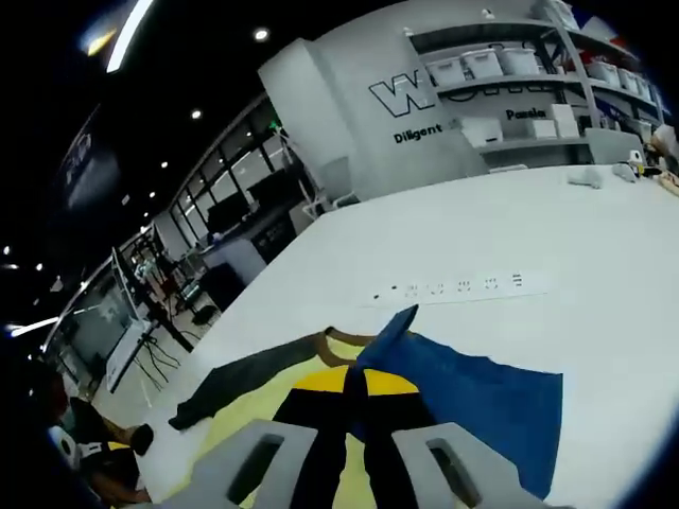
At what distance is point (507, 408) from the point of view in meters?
0.12

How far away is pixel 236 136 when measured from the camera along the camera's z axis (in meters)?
3.09

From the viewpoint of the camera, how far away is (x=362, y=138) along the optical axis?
2214mm

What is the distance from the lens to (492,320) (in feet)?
0.76

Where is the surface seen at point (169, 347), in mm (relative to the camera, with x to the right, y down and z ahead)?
(-2888, 1296, 2482)

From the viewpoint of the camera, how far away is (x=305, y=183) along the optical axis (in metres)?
2.39

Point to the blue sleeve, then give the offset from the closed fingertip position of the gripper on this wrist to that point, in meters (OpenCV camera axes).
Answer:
(477, 398), offset (0.099, 0.061, 0.021)

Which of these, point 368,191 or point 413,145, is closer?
point 413,145

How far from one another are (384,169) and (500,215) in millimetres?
2169

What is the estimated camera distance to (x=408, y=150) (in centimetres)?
212.9

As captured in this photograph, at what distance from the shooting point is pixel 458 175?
2.06 meters

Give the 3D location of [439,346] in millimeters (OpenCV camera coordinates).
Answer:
(103, 95, 236)

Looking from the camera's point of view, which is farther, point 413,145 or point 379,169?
point 379,169

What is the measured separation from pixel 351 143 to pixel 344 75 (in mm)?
874

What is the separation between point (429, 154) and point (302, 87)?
155.8 cm

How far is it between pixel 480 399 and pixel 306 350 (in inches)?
10.11

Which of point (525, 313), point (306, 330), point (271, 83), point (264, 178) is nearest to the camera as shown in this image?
point (525, 313)

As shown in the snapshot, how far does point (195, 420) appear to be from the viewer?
252 millimetres
